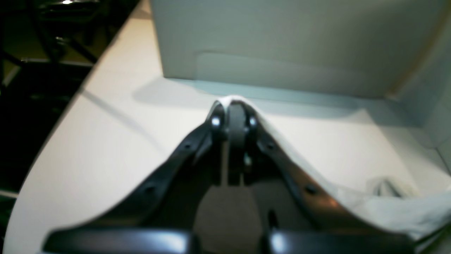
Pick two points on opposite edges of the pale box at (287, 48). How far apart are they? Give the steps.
Actual size ≈ 77.7 cm
Endpoints: (159, 48), (432, 48)
Size in pixels = 432 - 159 = 273 px
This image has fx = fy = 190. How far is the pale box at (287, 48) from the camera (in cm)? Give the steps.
Depth = focal length · actual size / size in pixels = 190 · 77.7 / 273 = 54.1 cm
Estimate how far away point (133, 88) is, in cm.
54.7
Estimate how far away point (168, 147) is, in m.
0.432
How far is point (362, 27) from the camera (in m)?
0.487
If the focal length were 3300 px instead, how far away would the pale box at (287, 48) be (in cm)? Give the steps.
Depth = focal length · actual size / size in pixels = 3300 · 77.7 / 273 = 939.2 cm
